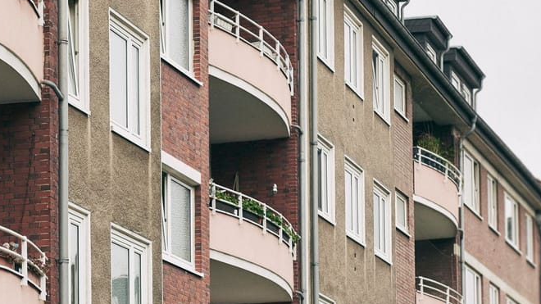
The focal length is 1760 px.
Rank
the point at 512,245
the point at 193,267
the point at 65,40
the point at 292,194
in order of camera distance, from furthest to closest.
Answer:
1. the point at 512,245
2. the point at 292,194
3. the point at 193,267
4. the point at 65,40

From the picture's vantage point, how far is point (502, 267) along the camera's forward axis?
5110 cm

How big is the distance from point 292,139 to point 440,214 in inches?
437

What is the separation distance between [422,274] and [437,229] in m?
1.47

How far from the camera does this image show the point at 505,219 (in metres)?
52.1

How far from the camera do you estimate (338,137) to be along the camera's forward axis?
3435 cm

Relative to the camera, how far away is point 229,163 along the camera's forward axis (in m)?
31.7

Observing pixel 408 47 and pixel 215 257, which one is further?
pixel 408 47

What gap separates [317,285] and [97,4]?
417 inches

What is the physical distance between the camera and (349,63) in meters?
35.7

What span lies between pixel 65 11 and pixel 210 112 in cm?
907

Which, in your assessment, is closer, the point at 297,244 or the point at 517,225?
the point at 297,244

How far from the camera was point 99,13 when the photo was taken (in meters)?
22.2

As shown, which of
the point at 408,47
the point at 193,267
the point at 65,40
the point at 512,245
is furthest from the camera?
the point at 512,245

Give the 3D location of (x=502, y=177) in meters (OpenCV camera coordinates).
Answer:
(6.74, 0.74, 51.80)

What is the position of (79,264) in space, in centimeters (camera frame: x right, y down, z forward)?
(-232, 137, 2127)

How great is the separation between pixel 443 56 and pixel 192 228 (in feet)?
73.3

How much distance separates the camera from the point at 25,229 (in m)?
20.2

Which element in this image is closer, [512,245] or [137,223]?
[137,223]

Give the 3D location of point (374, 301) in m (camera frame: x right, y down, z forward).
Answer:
(2.11, 3.04, 35.99)

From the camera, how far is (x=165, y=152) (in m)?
24.7

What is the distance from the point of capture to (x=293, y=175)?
31.0 meters

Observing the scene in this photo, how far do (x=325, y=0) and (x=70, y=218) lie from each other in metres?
14.4
